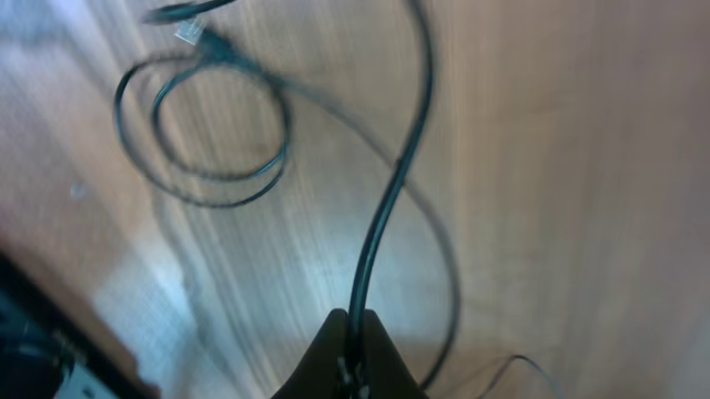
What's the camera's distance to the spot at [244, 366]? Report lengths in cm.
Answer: 38.4 cm.
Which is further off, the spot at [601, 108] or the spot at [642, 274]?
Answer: The spot at [642, 274].
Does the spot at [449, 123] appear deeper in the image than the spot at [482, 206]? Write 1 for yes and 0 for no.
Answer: 0
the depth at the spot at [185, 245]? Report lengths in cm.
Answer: 29.4 cm.
